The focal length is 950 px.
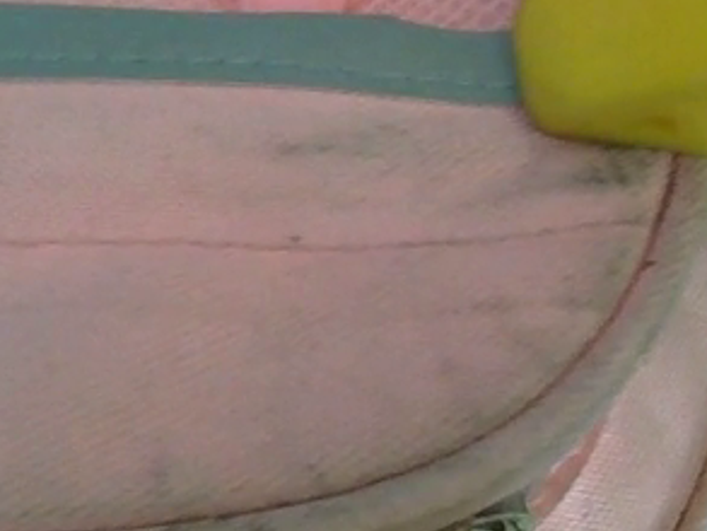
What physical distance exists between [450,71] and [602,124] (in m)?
0.016

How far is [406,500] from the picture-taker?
0.268 feet

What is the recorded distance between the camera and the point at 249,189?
9.3cm

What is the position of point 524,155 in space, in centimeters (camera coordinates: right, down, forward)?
(1.7, -1.1, 9.5)

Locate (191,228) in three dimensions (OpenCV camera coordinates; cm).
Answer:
(-1.5, -0.3, 9.2)

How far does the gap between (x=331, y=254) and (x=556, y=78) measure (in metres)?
0.028

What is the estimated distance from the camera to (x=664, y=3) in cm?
8.0

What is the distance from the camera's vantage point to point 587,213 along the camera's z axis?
0.092 metres

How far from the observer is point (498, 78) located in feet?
0.316

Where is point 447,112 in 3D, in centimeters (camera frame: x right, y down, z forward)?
(1.0, -1.5, 9.5)

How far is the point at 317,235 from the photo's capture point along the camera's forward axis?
0.303 ft

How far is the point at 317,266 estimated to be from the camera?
9.2 cm

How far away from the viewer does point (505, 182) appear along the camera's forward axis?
0.309 feet

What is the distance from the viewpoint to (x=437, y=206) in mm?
94
